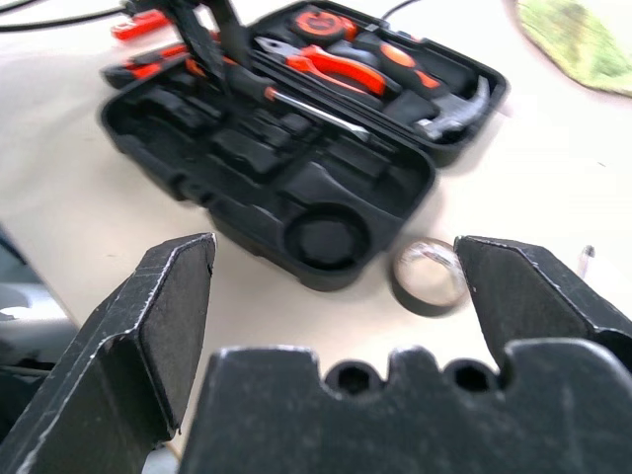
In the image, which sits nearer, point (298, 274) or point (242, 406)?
point (242, 406)

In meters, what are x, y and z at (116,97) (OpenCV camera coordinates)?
(-0.150, -0.106, 0.297)

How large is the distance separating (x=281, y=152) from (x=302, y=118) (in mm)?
37

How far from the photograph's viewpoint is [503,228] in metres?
0.26

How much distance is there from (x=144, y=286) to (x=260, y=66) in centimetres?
30.2

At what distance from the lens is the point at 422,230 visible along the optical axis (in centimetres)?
25.4

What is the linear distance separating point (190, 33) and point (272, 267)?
18.0 cm

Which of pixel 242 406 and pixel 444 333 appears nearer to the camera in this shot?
pixel 242 406

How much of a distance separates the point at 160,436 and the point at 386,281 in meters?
0.18

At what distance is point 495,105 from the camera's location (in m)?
0.32

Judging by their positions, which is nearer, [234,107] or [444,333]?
[444,333]

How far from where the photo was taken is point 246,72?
314mm

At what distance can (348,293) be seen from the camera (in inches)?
9.18

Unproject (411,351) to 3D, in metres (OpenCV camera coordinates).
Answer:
(0.013, 0.015, 0.052)

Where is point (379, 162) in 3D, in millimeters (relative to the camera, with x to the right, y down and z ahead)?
(50, -54, 285)

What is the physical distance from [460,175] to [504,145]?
0.171ft

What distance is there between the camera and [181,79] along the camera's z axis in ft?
1.06

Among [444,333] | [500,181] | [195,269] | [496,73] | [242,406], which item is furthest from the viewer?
[496,73]

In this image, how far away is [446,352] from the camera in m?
0.21

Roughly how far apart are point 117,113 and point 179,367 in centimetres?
28.3

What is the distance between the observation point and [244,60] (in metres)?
0.32

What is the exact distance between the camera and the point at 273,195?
267 mm

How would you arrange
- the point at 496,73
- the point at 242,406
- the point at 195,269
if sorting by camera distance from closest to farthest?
1. the point at 242,406
2. the point at 195,269
3. the point at 496,73
